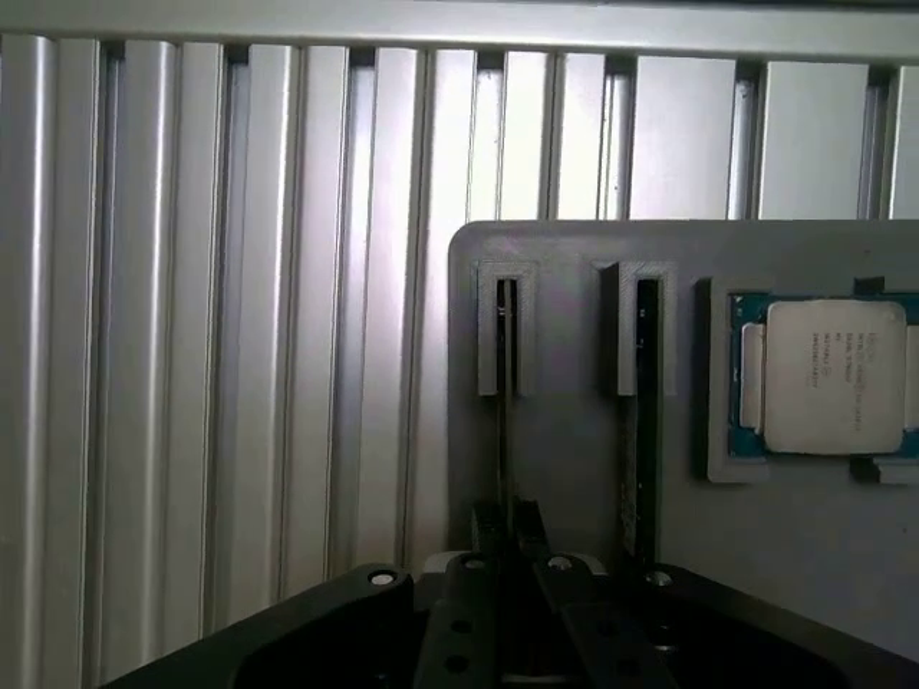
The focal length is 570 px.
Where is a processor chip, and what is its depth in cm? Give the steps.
Pixel: (834, 369)
Opposite edges: (832, 454), (836, 299)
Size in pixels = √((836 - 832)² + (454 - 299)²) = 155 px
Actual size ≈ 4.2 cm
Distance = focal length × actual size / size in pixels = 570 × 4.2 / 155 = 15.4 cm
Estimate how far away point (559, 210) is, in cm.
17.4
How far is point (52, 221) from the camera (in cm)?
18.0
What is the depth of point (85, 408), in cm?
18.1
